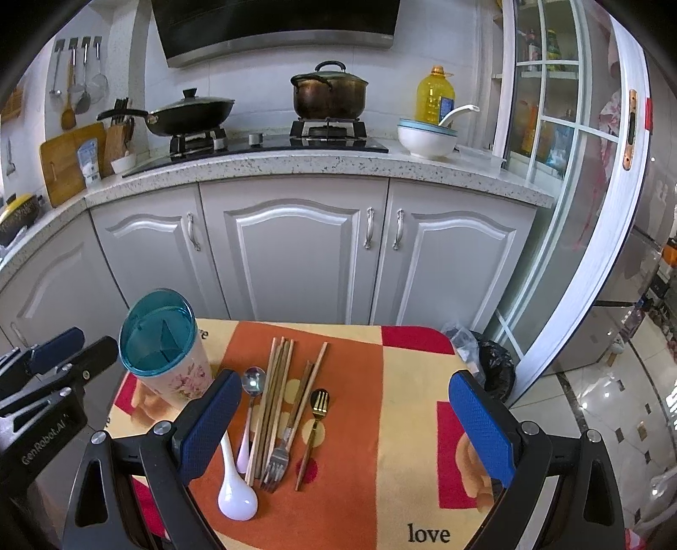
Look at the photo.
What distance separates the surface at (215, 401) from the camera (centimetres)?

about 8.6 centimetres

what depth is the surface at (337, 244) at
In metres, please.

about 0.633 metres

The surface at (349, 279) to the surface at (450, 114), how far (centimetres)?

about 49.0 centimetres

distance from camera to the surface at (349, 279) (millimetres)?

about 706 millimetres

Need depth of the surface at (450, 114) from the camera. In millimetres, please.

about 397 millimetres

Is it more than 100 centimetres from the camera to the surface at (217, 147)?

no

